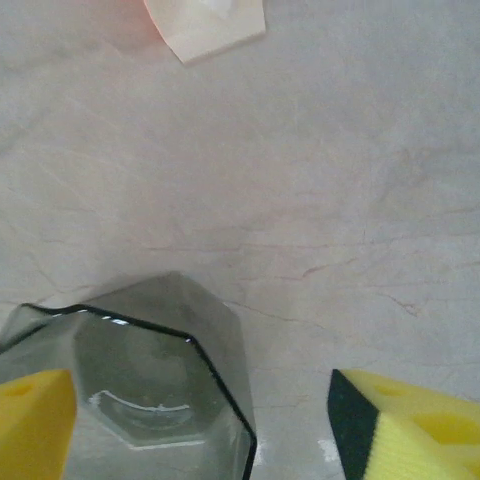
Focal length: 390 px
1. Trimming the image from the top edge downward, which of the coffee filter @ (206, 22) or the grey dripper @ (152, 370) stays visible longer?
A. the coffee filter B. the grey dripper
B
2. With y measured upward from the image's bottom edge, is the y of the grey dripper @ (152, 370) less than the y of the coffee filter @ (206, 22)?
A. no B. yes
B
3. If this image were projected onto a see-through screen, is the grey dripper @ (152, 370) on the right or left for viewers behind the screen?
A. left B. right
B
